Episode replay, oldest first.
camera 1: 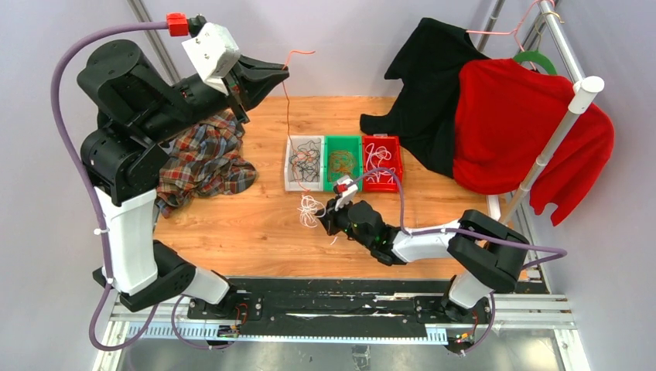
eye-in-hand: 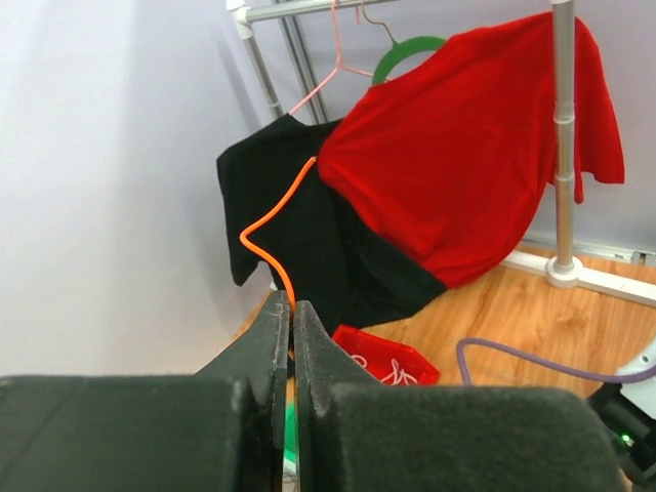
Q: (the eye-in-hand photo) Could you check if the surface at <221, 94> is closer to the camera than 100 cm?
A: Yep
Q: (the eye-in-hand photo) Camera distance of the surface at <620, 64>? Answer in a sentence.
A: From the lens, the surface at <620, 64> is about 67.7 cm away.
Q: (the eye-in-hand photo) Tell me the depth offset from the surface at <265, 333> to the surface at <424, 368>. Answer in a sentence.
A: The depth of the surface at <424, 368> minus the depth of the surface at <265, 333> comes out to 62.2 cm.
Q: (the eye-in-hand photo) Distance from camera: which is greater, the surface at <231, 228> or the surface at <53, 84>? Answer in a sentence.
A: Of the two, the surface at <231, 228> and the surface at <53, 84>, the farther is the surface at <231, 228>.
